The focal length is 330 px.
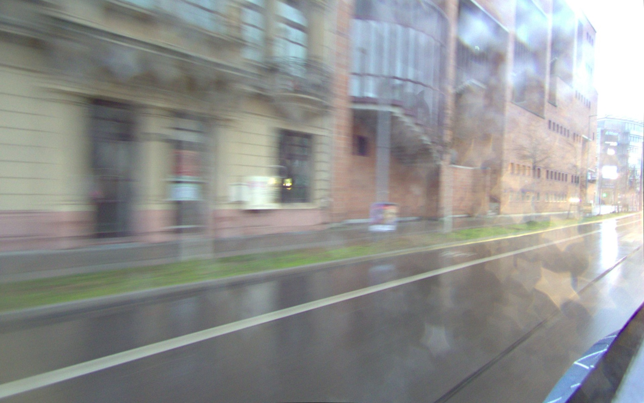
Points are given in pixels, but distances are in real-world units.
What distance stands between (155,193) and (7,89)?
3.51 m

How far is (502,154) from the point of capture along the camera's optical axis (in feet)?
78.5

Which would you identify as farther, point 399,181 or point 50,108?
point 399,181

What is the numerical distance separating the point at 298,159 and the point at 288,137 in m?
0.95

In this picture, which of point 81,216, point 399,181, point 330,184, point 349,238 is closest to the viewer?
point 81,216

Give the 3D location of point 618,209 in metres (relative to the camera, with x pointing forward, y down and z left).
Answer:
(39.69, 1.39, -35.87)

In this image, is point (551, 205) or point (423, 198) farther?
point (551, 205)

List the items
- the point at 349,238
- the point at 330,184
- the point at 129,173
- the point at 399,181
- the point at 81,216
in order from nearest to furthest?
1. the point at 81,216
2. the point at 129,173
3. the point at 349,238
4. the point at 330,184
5. the point at 399,181

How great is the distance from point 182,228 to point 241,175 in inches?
90.5

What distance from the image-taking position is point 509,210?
24.6 m

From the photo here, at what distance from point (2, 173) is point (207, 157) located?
461 cm

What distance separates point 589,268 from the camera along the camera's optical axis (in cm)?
743

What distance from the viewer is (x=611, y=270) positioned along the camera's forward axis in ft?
23.5

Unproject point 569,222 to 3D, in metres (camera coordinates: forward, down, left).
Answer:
(21.33, 1.52, -16.15)

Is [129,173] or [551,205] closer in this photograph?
[129,173]

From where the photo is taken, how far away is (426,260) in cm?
1899

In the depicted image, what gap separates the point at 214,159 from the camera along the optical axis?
9979mm

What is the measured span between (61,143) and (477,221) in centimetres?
1847

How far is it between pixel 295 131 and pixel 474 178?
52.1ft

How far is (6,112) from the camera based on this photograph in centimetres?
696

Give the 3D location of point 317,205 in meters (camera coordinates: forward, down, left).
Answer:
(12.52, 0.27, 0.02)

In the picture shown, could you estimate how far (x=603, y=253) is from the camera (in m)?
9.35

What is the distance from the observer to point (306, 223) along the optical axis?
39.7 ft
